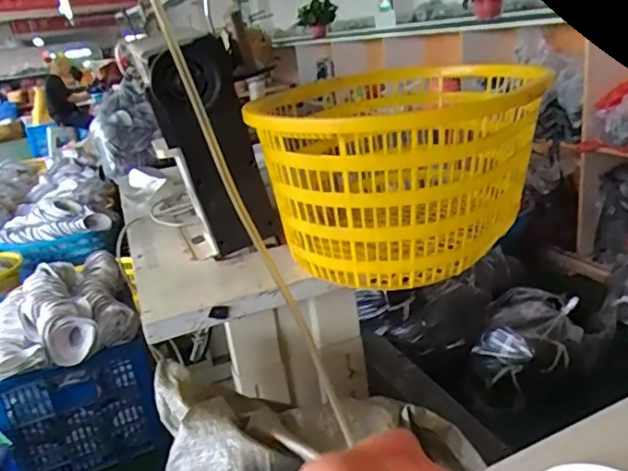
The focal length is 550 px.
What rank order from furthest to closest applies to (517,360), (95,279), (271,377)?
(95,279)
(517,360)
(271,377)

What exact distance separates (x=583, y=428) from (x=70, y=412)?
1492 mm

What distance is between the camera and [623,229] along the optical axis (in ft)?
8.002

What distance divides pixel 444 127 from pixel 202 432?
56.6 centimetres

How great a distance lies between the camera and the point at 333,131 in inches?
29.88

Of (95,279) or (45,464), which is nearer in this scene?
(45,464)

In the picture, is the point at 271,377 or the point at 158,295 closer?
the point at 158,295

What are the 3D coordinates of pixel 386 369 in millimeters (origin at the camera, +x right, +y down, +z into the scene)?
(215, 398, 1629)

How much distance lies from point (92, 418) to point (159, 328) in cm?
97.4

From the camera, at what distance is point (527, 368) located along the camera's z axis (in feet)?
5.360

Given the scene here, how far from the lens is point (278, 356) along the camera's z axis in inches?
43.74

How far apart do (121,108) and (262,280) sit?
1.446 metres

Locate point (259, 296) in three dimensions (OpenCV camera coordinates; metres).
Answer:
(-0.094, 0.106, 0.954)

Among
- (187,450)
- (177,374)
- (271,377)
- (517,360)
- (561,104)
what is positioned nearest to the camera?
(187,450)

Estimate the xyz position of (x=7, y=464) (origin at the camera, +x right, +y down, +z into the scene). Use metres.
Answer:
(-0.722, 0.541, 1.299)

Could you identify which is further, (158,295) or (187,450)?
(158,295)

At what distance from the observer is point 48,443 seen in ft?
5.333

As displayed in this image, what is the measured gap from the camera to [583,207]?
250.4cm

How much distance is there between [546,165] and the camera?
8.977 ft

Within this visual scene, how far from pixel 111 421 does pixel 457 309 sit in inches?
45.27

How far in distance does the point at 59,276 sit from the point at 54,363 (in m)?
0.456

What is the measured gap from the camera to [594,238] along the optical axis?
2523mm

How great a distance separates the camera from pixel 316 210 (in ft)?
2.807
